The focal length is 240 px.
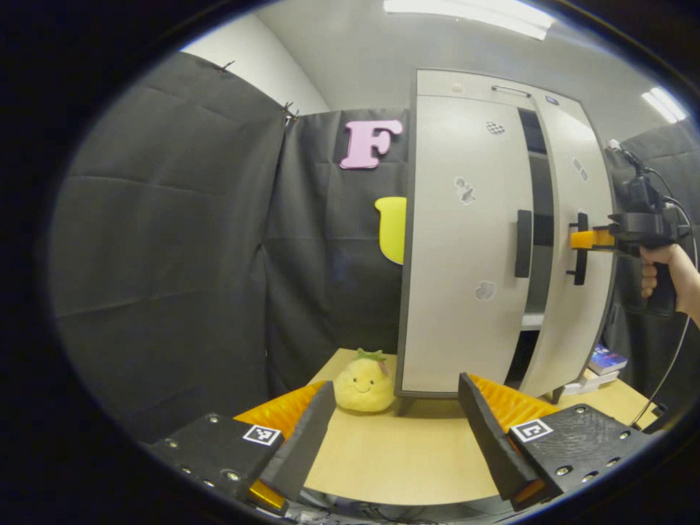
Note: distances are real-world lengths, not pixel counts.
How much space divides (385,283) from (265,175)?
0.842m

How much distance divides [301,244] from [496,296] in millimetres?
853

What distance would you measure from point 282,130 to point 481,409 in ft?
4.802

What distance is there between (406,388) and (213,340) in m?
0.744

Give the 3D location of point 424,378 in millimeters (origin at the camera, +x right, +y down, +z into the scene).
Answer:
(164, 314, 471)

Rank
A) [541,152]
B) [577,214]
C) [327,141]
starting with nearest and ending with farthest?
[577,214] → [541,152] → [327,141]

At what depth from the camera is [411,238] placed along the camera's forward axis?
46.1 cm

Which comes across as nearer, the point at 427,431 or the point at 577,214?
the point at 577,214

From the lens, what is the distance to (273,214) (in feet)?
3.552

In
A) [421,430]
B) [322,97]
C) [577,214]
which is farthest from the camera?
[322,97]

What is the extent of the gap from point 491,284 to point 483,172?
10.84 inches

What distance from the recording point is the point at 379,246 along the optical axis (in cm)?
101.3

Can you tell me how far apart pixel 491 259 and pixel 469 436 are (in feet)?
1.758

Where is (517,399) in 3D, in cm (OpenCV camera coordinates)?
(8.6, 8.6, 8.1)

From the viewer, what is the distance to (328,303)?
1090 millimetres

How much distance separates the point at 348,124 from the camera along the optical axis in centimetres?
105.5

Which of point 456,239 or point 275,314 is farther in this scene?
point 275,314

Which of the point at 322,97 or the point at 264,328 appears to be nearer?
the point at 264,328

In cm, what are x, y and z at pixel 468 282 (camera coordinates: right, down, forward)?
(24.0, 4.7, 43.0)

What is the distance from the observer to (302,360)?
111.4 centimetres

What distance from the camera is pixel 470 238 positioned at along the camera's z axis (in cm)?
42.3

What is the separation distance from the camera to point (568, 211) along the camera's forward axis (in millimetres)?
272

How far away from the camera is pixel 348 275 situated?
1.048 m
